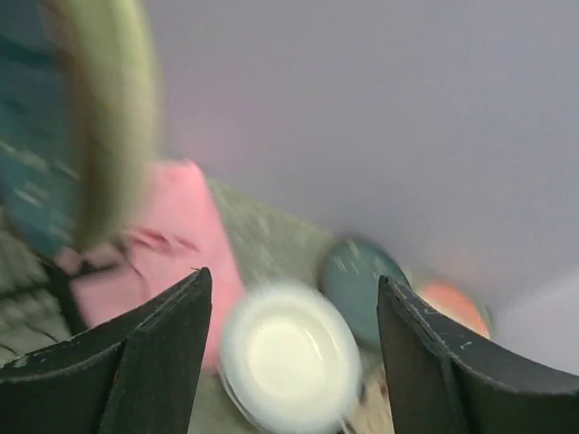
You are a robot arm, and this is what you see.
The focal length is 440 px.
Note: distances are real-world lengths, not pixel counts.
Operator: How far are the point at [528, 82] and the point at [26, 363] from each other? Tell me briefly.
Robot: Around 65.1 centimetres.
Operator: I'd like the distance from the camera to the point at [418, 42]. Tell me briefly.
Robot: It's about 55.2 centimetres away.
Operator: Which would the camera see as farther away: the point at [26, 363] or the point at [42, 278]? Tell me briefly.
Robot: Looks like the point at [42, 278].
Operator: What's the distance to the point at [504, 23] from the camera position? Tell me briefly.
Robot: 52.3 centimetres from the camera.
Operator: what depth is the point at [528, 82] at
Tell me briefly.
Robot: Depth: 57.4 centimetres.
